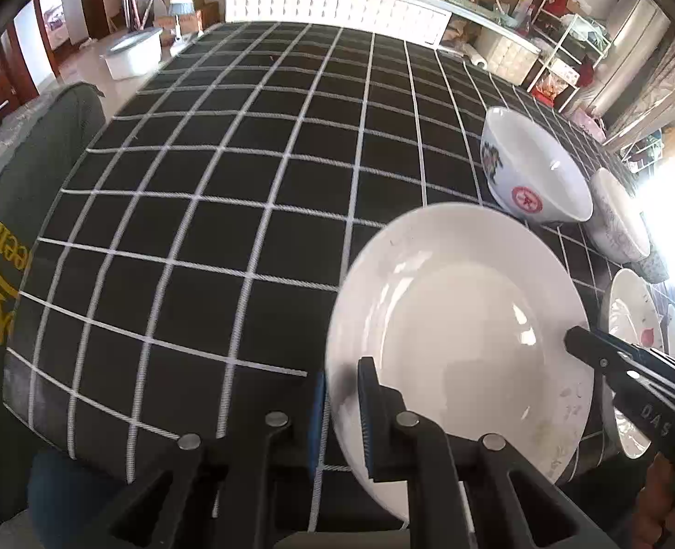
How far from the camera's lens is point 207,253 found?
150mm

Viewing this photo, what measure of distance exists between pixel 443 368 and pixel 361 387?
6.6cm

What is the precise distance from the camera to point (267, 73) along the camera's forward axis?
0.761 ft

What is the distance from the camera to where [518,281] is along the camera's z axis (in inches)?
6.21

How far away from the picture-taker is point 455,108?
256 mm

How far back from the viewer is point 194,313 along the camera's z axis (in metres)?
0.135

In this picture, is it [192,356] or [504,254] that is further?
[504,254]

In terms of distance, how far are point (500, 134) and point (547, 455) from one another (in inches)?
9.43

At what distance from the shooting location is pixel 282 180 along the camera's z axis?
6.95 inches

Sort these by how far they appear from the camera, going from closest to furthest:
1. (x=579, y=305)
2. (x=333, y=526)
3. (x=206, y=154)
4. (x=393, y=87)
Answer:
(x=333, y=526) → (x=579, y=305) → (x=206, y=154) → (x=393, y=87)

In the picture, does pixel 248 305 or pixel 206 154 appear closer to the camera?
pixel 248 305

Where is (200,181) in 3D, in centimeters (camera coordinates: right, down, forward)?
(-9.2, -6.3, 16.8)

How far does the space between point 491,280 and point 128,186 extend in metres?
0.257

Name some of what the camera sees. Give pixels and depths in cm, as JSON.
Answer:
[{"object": "checked counter", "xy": [197, 211], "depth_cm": 15.9}]

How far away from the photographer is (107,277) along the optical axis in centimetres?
13.3

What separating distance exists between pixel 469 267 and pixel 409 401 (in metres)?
0.085

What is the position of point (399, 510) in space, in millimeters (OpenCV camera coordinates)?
(26, 97, 85)

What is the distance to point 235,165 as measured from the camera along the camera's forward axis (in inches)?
6.97
